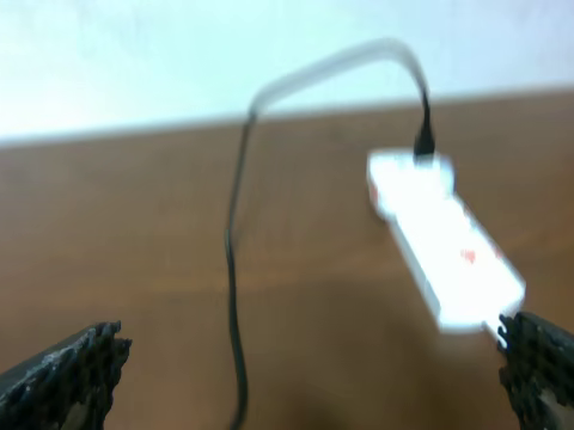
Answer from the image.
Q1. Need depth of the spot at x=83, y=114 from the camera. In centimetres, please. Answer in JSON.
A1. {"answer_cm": 57.2}

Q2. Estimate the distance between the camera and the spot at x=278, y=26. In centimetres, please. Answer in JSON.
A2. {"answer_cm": 52.4}

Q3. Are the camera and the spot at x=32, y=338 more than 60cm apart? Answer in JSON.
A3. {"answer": false}

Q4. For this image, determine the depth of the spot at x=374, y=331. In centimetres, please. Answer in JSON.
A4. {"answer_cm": 26.4}

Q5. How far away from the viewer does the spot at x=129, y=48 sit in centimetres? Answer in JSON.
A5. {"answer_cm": 52.5}

